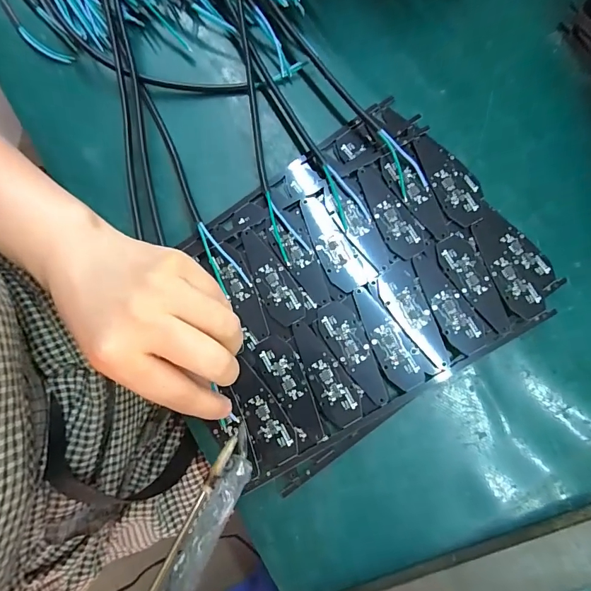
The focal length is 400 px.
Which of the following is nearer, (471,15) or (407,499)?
(407,499)

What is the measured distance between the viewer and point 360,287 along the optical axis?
0.250m

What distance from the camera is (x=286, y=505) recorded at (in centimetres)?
23.7

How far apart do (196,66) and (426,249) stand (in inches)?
8.59

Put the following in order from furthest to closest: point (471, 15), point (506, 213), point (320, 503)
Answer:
point (471, 15)
point (506, 213)
point (320, 503)

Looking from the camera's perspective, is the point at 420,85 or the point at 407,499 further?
the point at 420,85

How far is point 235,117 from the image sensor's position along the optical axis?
288mm

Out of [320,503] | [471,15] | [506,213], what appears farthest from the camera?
[471,15]

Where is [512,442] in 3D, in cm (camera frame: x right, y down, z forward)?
(13.1, 8.9, 24.0)

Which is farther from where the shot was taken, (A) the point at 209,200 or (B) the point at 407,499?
(A) the point at 209,200

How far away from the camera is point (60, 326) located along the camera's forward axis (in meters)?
0.289

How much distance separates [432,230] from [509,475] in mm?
156

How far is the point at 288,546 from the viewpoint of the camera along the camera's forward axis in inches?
9.27

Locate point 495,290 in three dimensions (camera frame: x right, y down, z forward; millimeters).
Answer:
(124, -3, 247)

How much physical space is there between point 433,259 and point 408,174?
0.059 metres

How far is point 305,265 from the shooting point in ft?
0.832

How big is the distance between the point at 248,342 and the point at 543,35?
12.14 inches

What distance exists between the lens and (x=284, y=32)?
290 millimetres

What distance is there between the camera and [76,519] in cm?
30.2

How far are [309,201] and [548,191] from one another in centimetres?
16.4

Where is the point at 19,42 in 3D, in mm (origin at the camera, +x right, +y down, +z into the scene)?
(-208, -191, 299)

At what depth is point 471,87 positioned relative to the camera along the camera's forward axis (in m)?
0.287

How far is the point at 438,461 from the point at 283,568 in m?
0.112
